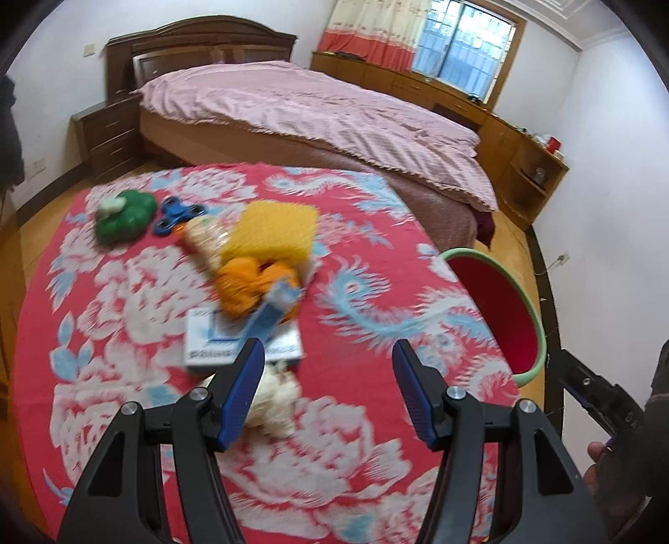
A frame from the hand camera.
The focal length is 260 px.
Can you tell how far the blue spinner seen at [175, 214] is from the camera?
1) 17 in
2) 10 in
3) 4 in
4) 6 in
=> 2)
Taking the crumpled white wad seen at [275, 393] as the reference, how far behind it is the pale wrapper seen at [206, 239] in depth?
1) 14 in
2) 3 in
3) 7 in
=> 2)
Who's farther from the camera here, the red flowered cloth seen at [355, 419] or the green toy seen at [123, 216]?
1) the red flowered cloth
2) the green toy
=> 2)
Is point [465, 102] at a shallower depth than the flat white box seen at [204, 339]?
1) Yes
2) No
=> 2)
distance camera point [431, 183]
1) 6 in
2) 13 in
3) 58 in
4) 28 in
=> 4)
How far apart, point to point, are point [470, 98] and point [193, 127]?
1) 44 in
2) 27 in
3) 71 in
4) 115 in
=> 4)
